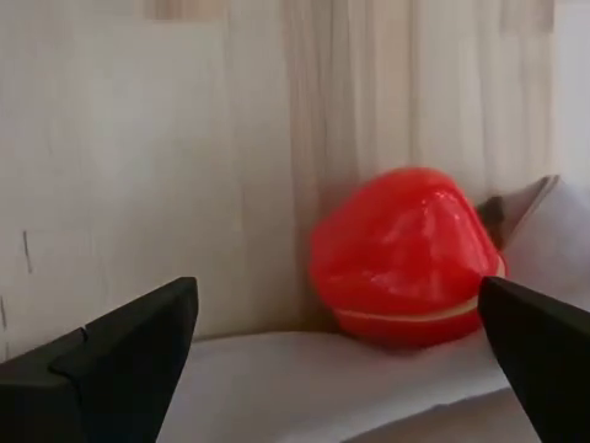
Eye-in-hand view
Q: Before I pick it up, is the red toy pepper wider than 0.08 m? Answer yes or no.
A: no
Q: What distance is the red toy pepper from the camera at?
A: 0.122 m
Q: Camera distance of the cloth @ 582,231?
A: 0.171 m
